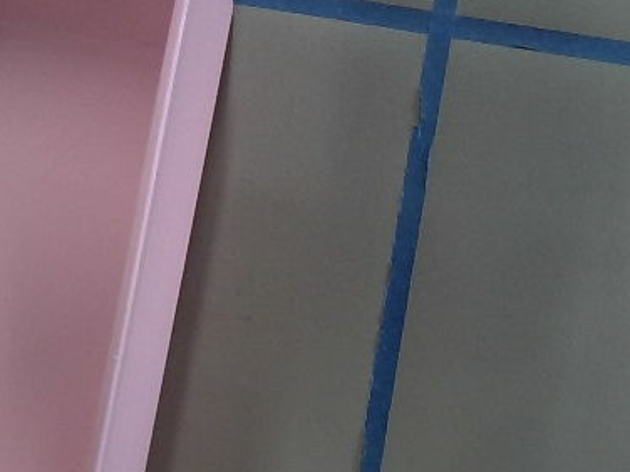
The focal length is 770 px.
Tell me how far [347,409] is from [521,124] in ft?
0.472

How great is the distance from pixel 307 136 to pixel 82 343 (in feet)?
0.429

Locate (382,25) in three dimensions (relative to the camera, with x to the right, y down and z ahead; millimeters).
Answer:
(29, -91, 339)

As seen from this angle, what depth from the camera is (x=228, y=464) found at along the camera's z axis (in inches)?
13.02

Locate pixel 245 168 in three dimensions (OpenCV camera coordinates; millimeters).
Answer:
(-30, -29, 338)

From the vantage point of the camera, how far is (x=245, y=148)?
33.8 centimetres

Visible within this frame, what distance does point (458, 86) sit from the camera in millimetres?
336

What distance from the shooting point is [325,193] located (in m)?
0.336

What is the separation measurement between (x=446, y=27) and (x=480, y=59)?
0.065 ft

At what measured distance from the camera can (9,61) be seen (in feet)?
1.127

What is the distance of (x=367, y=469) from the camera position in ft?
1.075

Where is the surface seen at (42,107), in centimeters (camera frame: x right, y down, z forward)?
(-11.6, -5.5, 34.1)

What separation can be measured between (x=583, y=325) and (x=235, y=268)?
15.2 centimetres

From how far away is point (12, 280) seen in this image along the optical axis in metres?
0.337

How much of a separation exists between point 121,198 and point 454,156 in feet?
0.472

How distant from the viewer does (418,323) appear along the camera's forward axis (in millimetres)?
330

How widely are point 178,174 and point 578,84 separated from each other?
17.7cm

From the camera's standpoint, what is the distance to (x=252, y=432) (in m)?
0.331
